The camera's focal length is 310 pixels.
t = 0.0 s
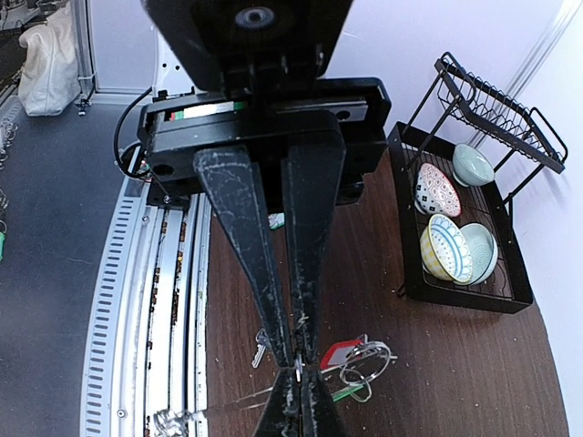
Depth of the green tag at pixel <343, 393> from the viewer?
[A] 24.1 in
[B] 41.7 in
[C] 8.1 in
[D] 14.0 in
[D]
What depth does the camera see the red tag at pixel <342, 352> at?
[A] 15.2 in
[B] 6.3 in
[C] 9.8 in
[A]
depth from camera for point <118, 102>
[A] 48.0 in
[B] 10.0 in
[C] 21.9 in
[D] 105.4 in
[C]
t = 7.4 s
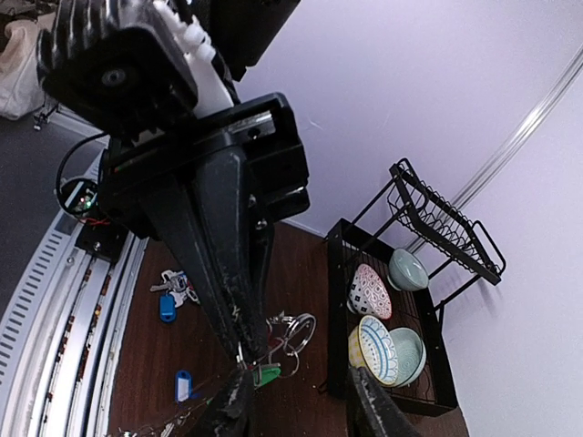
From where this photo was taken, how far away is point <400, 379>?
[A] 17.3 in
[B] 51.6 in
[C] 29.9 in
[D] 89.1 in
[A]
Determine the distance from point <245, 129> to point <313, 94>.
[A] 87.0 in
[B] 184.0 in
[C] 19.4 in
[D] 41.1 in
[C]
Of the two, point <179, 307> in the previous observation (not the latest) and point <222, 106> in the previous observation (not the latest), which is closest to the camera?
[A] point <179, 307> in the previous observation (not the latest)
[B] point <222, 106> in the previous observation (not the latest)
[B]
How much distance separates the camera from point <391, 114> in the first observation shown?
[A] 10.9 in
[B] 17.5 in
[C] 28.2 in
[C]
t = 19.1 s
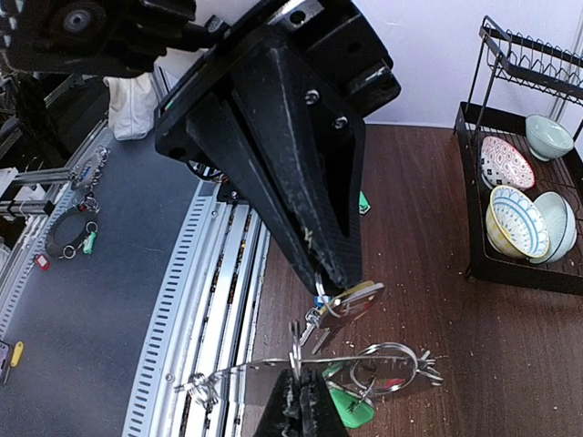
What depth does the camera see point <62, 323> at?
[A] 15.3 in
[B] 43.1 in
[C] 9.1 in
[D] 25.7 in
[A]
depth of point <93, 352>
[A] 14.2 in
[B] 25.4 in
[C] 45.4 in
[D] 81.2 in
[A]
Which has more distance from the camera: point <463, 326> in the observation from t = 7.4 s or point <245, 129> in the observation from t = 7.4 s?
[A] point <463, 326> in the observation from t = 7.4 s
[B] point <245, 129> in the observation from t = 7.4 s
[A]
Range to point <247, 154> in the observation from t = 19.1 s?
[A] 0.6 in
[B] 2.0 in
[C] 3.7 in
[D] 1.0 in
[C]
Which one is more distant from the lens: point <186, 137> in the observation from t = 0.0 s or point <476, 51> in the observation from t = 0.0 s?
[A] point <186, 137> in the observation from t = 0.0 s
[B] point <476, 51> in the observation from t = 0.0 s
[B]
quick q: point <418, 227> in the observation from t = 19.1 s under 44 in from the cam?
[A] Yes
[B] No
[A]
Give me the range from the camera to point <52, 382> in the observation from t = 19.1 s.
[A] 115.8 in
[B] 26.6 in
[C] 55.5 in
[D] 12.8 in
[D]
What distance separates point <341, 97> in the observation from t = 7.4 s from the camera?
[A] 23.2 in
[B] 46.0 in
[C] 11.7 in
[A]
